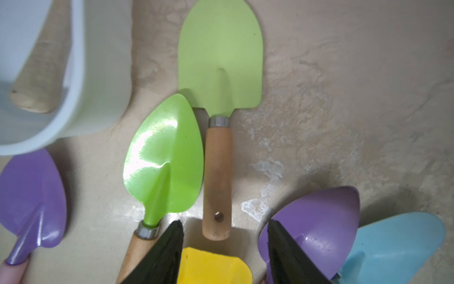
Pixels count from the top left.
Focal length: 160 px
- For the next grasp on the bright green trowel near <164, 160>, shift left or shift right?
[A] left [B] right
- A
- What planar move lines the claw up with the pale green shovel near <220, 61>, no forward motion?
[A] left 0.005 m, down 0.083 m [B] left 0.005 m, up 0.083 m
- B
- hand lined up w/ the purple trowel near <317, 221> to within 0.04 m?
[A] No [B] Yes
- A
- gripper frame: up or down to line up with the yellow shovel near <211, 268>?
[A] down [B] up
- A
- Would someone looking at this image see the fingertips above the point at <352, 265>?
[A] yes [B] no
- A
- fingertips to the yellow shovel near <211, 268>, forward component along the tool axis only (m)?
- 0.018 m
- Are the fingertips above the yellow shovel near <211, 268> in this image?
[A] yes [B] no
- A
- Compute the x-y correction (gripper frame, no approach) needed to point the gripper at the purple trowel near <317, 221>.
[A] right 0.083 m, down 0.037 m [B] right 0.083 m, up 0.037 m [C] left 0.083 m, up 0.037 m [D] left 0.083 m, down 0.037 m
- A
